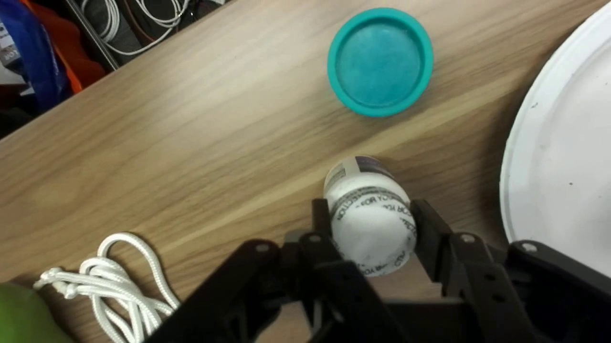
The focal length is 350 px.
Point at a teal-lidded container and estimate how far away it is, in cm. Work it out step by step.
Pixel: (380, 51)
Endpoints: (327, 62), (433, 62)
Span in the image = 433 - 327 = 106 px
Physical span ≈ 5.0 cm
Distance from the camera = focal length × physical span / span in the image = 350 × 5.0 / 106 = 16.5 cm
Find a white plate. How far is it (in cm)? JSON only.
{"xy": [556, 158], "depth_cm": 21.9}
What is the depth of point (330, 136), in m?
0.235
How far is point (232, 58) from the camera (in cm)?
23.1
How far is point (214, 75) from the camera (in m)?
0.235
